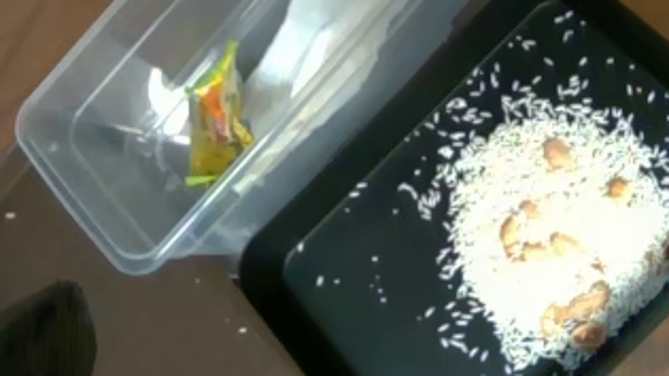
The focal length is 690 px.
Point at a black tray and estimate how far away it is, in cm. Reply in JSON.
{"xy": [351, 234], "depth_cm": 42.8}
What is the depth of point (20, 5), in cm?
54.7
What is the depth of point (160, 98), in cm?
45.8
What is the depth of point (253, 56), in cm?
45.8
